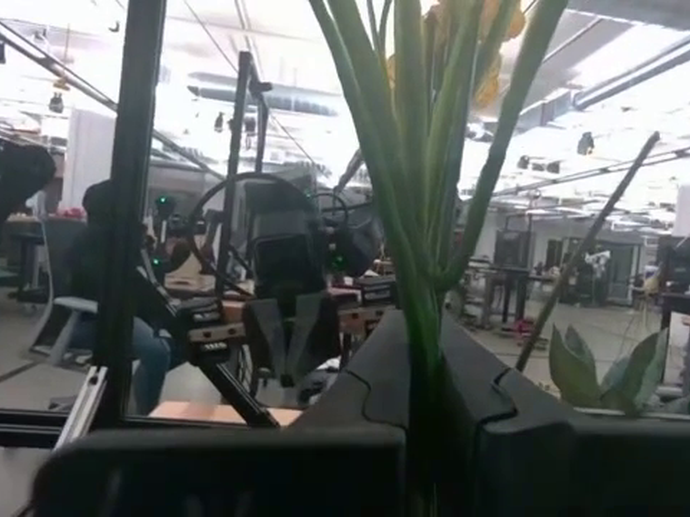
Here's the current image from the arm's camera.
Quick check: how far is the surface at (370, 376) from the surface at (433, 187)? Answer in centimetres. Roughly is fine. 4 cm
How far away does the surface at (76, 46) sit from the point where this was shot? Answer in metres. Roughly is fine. 3.94 m
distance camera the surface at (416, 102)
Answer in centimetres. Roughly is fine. 9 cm
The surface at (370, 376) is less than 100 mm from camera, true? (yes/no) Yes
